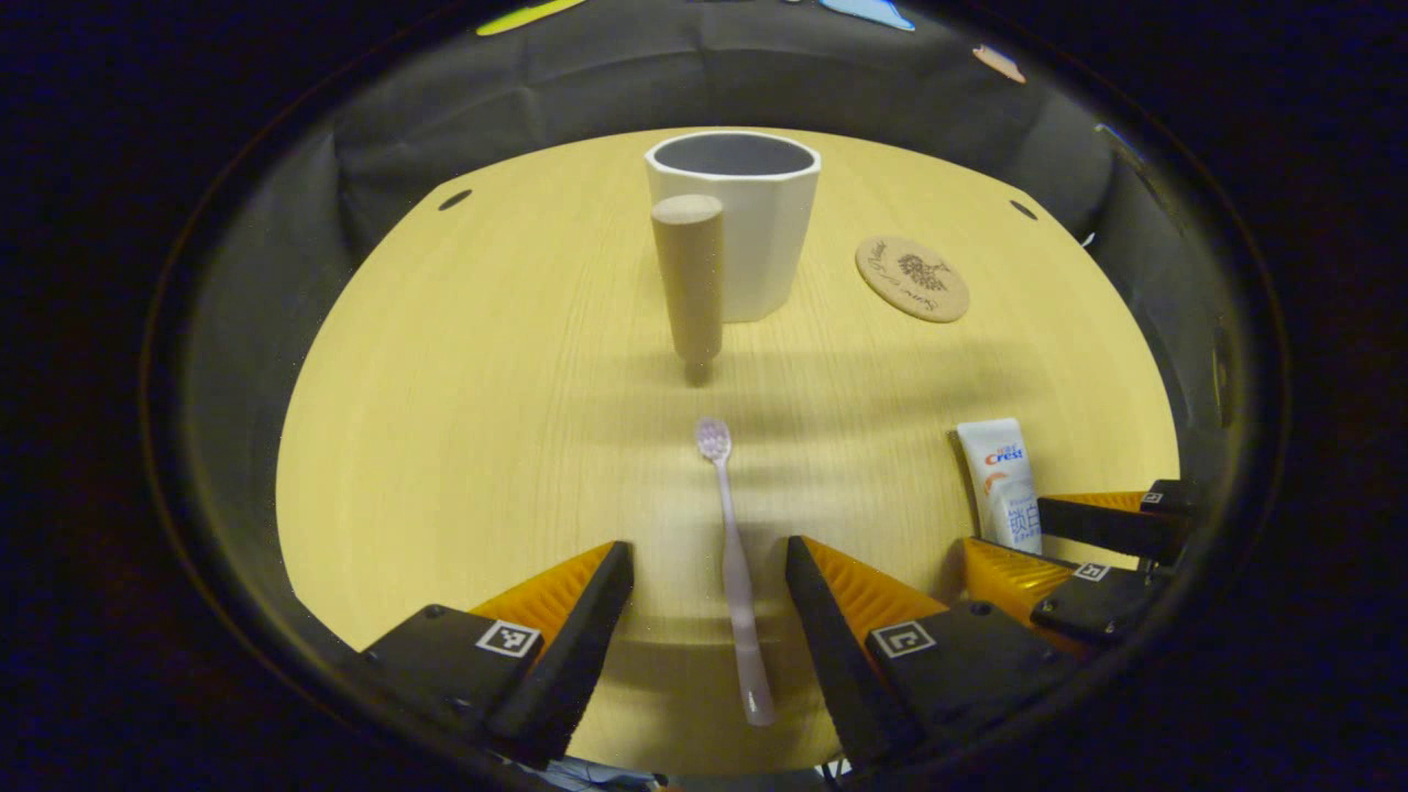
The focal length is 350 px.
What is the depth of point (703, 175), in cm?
10.9
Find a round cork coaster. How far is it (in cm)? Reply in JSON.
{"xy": [913, 279], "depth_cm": 20.8}
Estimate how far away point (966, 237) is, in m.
0.238
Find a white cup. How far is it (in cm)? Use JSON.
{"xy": [743, 215], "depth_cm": 12.6}
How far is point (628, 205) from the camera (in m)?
0.267
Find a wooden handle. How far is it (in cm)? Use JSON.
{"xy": [688, 274], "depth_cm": 11.0}
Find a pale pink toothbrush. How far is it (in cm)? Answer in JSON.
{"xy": [735, 560], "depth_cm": 14.2}
